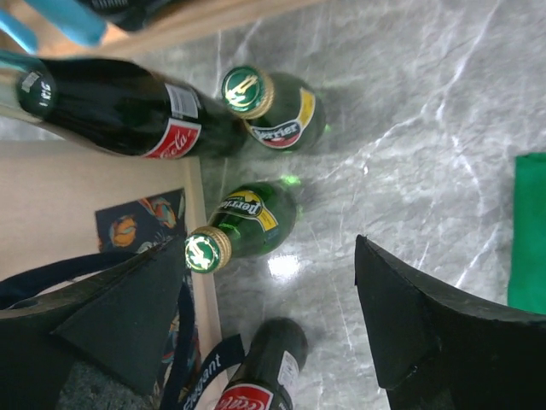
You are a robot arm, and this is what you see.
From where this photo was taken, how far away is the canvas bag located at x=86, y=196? approximately 0.239 m
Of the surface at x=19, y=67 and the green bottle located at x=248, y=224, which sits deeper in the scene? the green bottle located at x=248, y=224
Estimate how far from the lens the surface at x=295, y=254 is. approximately 0.384 m
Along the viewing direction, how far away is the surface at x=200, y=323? approximately 0.387 m
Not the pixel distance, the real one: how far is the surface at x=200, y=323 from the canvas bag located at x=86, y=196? approximately 0.212 m
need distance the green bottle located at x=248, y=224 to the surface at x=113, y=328 approximately 0.162 m
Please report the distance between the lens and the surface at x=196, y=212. approximately 0.386 m
